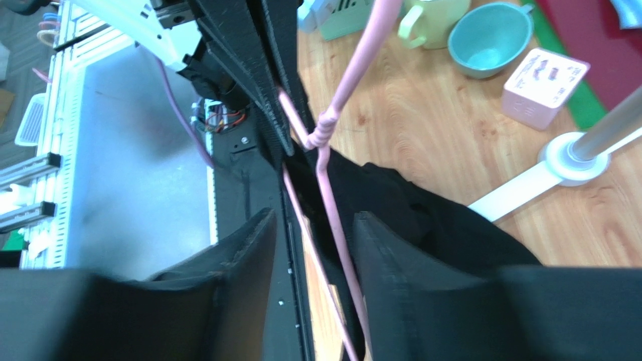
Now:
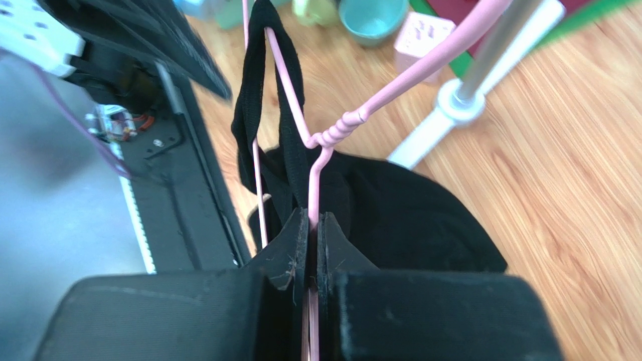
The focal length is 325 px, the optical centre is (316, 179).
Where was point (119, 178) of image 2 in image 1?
[206, 166]
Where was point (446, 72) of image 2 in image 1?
[563, 121]
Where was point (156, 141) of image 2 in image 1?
[244, 139]
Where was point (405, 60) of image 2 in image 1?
[514, 102]
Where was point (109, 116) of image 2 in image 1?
[210, 108]
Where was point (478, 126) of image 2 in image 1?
[593, 192]
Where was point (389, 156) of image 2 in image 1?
[472, 203]
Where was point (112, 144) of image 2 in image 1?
[207, 133]
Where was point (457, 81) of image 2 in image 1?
[578, 134]
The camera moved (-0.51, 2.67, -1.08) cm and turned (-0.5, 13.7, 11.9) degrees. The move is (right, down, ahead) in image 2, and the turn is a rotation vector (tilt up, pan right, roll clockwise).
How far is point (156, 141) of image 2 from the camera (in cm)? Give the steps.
Match in image 1: (244, 139)
Lens distortion: small
Corrected for the turn = (244, 139) rotated by (0.5, -13.7, -11.9) degrees = (149, 158)
Parallax in y = 158 - 141 = 17 px
Pixels from centre = 158 - 179 = -21 px
Depth = (focal length * move down - pixels from centre * move ahead) / parallax = (325 * 2.67 - (-21) * (-1.08)) / 17 = (867.75 - 22.68) / 17 = 845.07 / 17 = 49.7 cm
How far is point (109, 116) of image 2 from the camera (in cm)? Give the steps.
Match in image 1: (210, 108)
Lens distortion: small
Corrected for the turn = (210, 108) rotated by (0.5, -13.7, -11.9) degrees = (100, 131)
Parallax in y = 131 - 116 = 15 px
Pixels from centre = 131 - 179 = -48 px
Depth = (focal length * move down - pixels from centre * move ahead) / parallax = (325 * 2.67 - (-48) * (-1.08)) / 15 = (867.75 - 51.84) / 15 = 815.91 / 15 = 54.4 cm
